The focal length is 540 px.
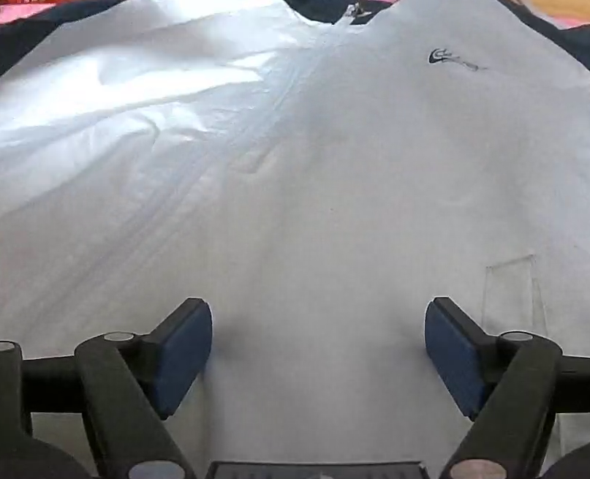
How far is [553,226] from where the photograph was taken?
0.176 metres

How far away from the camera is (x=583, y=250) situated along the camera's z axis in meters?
0.169

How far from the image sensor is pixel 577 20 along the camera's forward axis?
1.461 ft

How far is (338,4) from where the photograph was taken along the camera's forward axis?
17.90 inches

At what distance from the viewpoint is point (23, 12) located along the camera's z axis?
56.3cm

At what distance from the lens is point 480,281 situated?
0.498ft

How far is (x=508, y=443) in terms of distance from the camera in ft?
0.209
